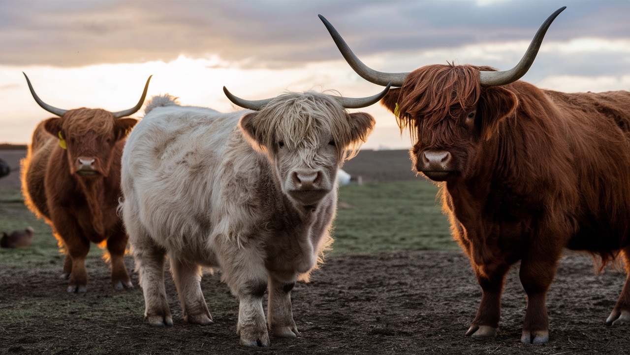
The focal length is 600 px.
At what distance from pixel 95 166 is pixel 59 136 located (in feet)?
2.04

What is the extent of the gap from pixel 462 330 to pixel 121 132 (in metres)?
3.82

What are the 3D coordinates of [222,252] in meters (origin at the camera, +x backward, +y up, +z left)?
(-3.55, -0.44, 0.55)

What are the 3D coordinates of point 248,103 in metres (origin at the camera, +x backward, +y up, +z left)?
(-3.65, 0.44, 0.40)

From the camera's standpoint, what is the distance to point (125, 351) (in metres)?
3.50

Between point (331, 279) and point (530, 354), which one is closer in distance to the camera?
point (530, 354)

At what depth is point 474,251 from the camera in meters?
3.67

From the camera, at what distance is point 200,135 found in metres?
4.16

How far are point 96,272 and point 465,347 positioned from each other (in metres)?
4.60

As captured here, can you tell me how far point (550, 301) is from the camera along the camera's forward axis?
4.83 m

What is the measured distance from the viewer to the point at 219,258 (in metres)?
3.59

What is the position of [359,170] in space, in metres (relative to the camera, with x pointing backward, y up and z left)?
(-31.69, 0.35, -2.33)

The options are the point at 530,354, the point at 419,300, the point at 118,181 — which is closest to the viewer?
the point at 530,354

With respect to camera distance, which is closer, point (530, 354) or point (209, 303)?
point (530, 354)

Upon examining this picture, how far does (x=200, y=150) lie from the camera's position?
4.01 meters

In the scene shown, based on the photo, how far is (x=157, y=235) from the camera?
4.11 meters

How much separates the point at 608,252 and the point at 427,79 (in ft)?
6.06

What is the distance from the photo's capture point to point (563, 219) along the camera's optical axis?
11.3 ft

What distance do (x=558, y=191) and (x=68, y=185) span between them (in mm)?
4472

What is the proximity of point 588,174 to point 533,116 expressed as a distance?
1.86 ft

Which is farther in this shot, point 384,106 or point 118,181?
point 118,181

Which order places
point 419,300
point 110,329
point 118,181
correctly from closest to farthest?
point 110,329, point 419,300, point 118,181

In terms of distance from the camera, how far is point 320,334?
392 centimetres
